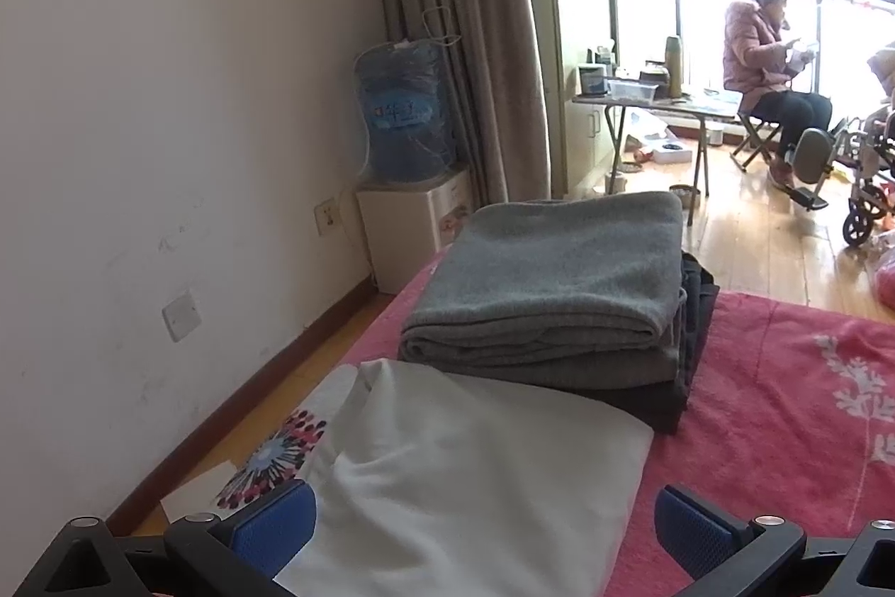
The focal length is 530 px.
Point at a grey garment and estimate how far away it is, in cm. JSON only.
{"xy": [543, 293], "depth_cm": 36.9}
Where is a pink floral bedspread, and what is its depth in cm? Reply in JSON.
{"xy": [830, 422], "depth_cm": 37.8}
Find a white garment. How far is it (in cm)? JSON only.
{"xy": [473, 505], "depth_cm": 28.2}
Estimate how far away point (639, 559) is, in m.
0.300
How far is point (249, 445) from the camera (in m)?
1.081
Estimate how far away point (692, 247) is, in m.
1.700
